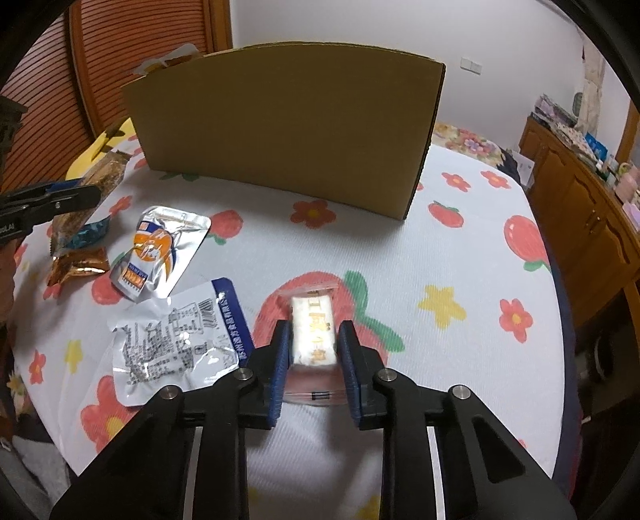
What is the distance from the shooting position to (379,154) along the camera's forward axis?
0.14 m

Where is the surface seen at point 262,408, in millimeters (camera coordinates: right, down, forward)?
(-16, 44, 65)

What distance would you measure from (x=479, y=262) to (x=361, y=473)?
161 millimetres

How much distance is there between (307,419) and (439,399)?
6.3 cm

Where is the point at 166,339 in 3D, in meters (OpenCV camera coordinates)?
(-0.074, 0.038, 0.104)

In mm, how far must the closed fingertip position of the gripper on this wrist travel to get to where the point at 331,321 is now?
17

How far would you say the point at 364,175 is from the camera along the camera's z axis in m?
0.16

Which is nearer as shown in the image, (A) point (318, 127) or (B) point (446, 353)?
(B) point (446, 353)

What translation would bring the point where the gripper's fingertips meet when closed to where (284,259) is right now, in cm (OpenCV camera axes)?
(-2.0, -4.0, 2.9)

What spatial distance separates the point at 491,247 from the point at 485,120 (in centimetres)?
205.9

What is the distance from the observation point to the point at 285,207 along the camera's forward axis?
190mm

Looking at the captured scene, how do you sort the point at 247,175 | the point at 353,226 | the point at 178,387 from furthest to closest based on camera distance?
1. the point at 247,175
2. the point at 353,226
3. the point at 178,387

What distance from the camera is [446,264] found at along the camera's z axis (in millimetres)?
156

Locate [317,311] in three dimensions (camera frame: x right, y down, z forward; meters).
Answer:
(0.002, 0.022, 0.118)

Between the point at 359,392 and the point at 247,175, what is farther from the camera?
the point at 247,175

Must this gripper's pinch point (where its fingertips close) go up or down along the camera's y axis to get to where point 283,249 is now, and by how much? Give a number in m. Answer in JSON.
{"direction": "up", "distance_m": 0.047}

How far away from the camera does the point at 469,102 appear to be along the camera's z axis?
131.5cm

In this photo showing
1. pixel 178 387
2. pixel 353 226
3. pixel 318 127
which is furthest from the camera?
pixel 353 226

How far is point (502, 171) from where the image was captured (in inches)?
31.81

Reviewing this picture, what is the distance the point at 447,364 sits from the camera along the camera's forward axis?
4.47 inches

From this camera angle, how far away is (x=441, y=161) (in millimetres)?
253

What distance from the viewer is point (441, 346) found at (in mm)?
121

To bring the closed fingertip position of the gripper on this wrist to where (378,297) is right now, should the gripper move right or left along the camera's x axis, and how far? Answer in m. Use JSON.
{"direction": "right", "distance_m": 0.037}

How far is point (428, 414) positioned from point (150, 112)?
301mm

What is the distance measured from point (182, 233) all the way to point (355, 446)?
0.18 m

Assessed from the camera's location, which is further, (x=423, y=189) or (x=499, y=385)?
(x=423, y=189)

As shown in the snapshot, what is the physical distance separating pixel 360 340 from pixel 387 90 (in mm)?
140
